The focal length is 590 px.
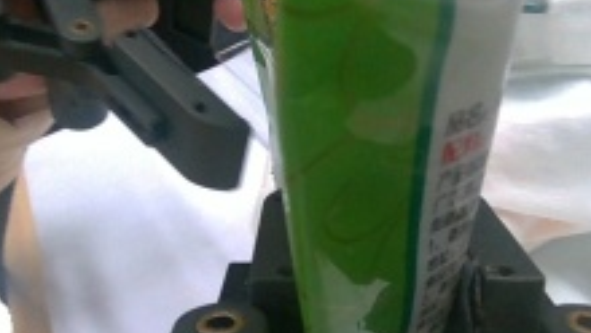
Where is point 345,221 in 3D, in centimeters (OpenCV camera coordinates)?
(0.5, 0.6, 6.2)

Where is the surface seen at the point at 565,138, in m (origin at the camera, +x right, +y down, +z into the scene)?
(0.099, -0.010, 0.211)

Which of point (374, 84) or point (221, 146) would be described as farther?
point (221, 146)

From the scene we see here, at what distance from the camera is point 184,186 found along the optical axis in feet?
1.279

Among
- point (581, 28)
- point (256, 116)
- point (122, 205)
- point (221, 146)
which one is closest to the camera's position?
point (221, 146)

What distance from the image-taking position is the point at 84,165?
44.5cm

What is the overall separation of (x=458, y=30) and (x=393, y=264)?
0.092 feet

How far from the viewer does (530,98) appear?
0.731 feet

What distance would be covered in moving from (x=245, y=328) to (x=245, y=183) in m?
0.304

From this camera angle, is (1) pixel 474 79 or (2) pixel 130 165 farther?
(2) pixel 130 165

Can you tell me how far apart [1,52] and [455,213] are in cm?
13.7

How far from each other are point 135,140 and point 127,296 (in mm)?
159

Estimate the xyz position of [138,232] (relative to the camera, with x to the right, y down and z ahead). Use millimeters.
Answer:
(-97, 41, 365)

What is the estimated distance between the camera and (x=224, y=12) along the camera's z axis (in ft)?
0.654

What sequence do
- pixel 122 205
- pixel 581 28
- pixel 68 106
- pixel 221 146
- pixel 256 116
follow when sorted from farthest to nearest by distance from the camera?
pixel 256 116
pixel 122 205
pixel 68 106
pixel 581 28
pixel 221 146

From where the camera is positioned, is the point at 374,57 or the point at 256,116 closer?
the point at 374,57

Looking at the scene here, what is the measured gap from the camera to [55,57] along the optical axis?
156mm

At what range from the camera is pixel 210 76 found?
0.502 m

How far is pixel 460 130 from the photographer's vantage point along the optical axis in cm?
6.0

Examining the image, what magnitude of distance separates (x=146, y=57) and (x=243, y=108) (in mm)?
302

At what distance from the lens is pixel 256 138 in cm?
41.2

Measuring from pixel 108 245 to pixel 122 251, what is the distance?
0.013 meters

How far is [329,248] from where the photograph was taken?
0.064 metres
